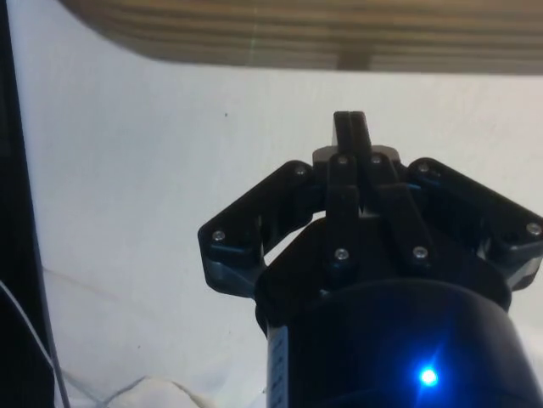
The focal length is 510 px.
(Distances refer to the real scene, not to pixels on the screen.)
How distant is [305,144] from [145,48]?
16.4 cm

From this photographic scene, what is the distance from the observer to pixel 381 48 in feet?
1.39

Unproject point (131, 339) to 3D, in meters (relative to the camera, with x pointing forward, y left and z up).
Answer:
(0.707, 0.192, -0.172)

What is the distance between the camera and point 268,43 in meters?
0.42

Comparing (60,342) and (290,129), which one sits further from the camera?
(60,342)

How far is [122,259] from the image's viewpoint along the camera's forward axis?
0.60 meters

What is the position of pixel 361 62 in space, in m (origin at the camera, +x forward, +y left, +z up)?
(0.432, -0.074, 0.125)

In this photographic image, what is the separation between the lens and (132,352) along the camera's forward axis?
2.388 feet

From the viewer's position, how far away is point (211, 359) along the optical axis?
73.7 cm

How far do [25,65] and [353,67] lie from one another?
27.7 cm

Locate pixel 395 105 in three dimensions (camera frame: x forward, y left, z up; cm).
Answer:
(45.9, -10.9, 9.5)

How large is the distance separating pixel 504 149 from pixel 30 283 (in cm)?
55.3

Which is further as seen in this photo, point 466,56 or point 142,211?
point 142,211

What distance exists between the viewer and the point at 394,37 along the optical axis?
0.42m

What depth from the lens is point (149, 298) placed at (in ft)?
2.12

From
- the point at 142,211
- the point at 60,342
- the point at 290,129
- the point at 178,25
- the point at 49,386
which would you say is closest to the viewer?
the point at 178,25

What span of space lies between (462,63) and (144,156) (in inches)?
11.71

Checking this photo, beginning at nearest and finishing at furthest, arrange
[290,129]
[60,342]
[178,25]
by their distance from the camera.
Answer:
[178,25] < [290,129] < [60,342]

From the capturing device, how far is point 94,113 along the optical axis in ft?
1.53

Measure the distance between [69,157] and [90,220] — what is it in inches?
3.26

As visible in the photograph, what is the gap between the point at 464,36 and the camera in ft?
1.36

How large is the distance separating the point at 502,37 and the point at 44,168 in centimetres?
42.9

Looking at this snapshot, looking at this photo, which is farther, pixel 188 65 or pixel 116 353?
pixel 116 353
